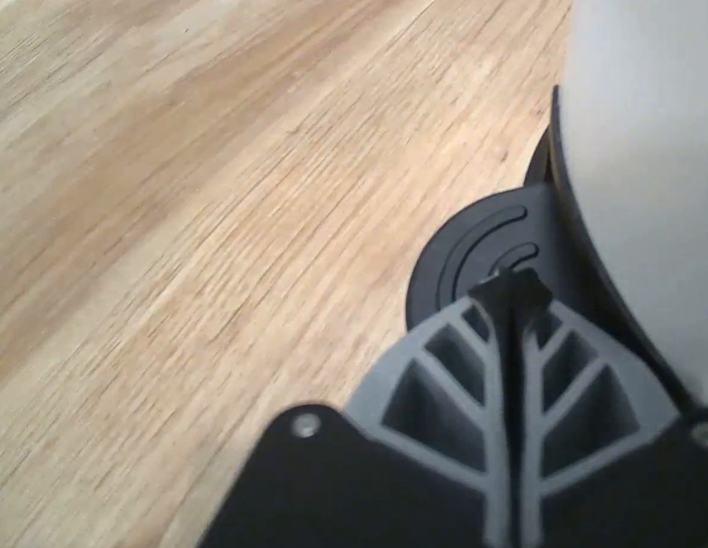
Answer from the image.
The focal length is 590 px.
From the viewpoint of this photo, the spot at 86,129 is 20.1 centimetres away.
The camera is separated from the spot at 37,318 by 16.8 centimetres.
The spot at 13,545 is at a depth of 13.9 centimetres.
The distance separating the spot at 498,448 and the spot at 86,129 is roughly 18.0 centimetres.
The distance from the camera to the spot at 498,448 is 7.4 centimetres.
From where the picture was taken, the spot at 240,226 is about 17.0 centimetres away.
